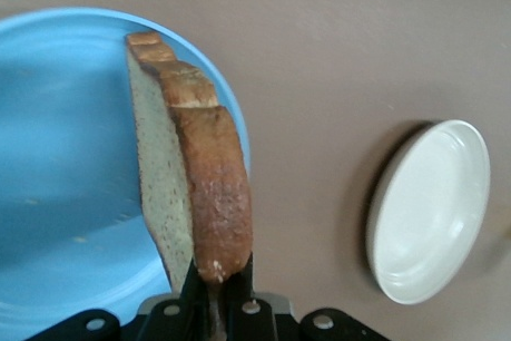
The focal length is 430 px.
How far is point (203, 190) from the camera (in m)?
0.125
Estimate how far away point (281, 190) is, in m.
0.350
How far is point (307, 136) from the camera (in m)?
0.355
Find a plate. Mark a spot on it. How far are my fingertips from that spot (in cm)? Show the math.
Where the fingertips would meet: pixel (221, 274), depth ≈ 16.4 cm
Plate: pixel (431, 193), depth ≈ 47.4 cm
Ahead = object depth − fingertip depth = 47.4 − 16.4 = 31.0 cm
Right of the fingertips ≈ 21.2 cm
Down from the fingertips ≈ 2.8 cm
Total distance = √(ahead² + right² + down²) = √(31.0² + 21.2² + 2.8²) = 37.7 cm
